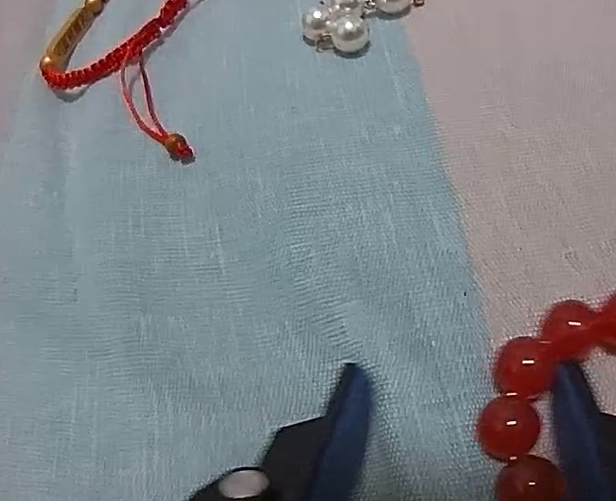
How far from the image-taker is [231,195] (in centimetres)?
14.6

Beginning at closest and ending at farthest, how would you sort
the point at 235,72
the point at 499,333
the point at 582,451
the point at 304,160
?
the point at 582,451
the point at 499,333
the point at 304,160
the point at 235,72

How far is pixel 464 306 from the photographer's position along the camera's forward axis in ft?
0.392

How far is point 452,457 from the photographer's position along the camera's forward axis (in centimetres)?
10.5

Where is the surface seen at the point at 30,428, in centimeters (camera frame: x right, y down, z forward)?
(-7.5, 4.4, 12.6)

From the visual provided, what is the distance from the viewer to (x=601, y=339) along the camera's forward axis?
0.106 metres

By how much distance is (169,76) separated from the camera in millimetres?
173

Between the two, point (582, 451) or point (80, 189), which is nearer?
point (582, 451)

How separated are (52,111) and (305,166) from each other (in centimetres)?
10.2

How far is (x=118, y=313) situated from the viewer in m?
0.136

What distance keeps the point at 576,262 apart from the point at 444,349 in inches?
1.50

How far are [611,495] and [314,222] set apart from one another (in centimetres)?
9.2

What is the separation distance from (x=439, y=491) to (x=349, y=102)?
0.343 feet

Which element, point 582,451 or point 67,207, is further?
point 67,207

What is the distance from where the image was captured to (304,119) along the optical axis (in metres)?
0.153

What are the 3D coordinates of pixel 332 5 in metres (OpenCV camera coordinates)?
(0.004, -0.079, 0.168)

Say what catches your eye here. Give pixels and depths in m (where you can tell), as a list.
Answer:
- striped cloth [285,244]: 0.136 m
- red cord bracelet [115,35]

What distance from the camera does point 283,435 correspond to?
97 mm
